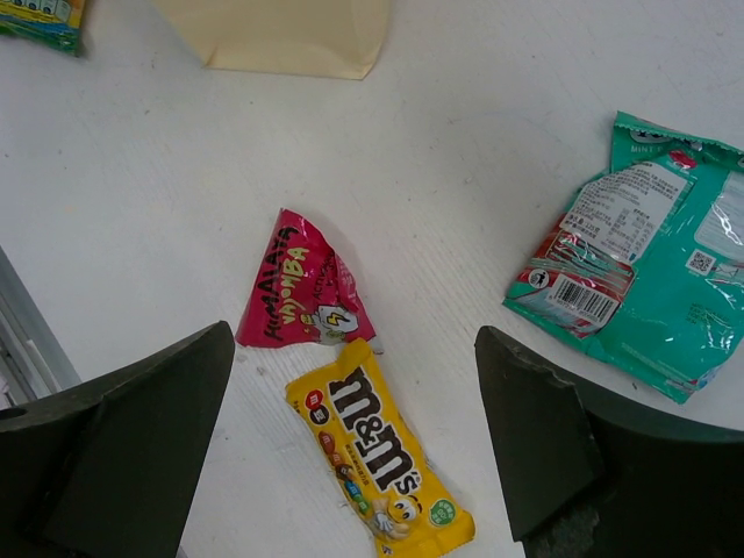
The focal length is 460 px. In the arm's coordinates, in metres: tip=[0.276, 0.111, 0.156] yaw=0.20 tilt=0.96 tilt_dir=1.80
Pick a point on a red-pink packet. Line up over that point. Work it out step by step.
Red-pink packet: at (301, 297)
Spot straight below the gripper: (369, 329)
Error right in the picture ≈ -0.038 m
Error up in the picture ≈ 0.019 m
Picture right, in the arm's axes = (cos(yaw), sin(yaw)) = (cos(0.20), sin(0.20)) = (0.980, 0.199)
Picture up, in the arm's axes = (-sin(yaw), cos(yaw)) = (-0.199, 0.980)
Move = error right × picture right + error up × picture up = -0.038 × (0.980, 0.199) + 0.019 × (-0.199, 0.980) = (-0.041, 0.011) m
Target = tip + move = (0.276, 0.111) + (-0.041, 0.011) = (0.235, 0.122) m
Distance to move = √((-0.041)² + 0.011²) = 0.042 m
Lined up before moving (within 0.02 m)? 0.042 ≥ 0.02, so no
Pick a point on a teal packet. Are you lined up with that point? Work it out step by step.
Teal packet: at (652, 250)
Spot straight below the gripper: (369, 329)
Error right in the picture ≈ 0.165 m
Error up in the picture ≈ 0.048 m
Picture right, in the arm's axes = (cos(yaw), sin(yaw)) = (cos(0.20), sin(0.20)) = (0.980, 0.199)
Picture up, in the arm's axes = (-sin(yaw), cos(yaw)) = (-0.199, 0.980)
Move = error right × picture right + error up × picture up = 0.165 × (0.980, 0.199) + 0.048 × (-0.199, 0.980) = (0.152, 0.080) m
Target = tip + move = (0.276, 0.111) + (0.152, 0.080) = (0.428, 0.191) m
Distance to move = √(0.152² + 0.080²) = 0.172 m
Lined up (within 0.02 m)? 0.172 ≥ 0.02, so no
